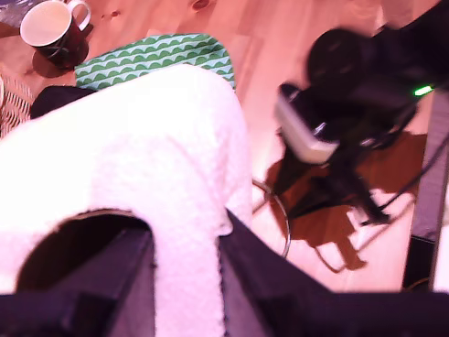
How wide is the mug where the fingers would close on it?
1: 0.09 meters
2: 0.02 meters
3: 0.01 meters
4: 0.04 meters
1
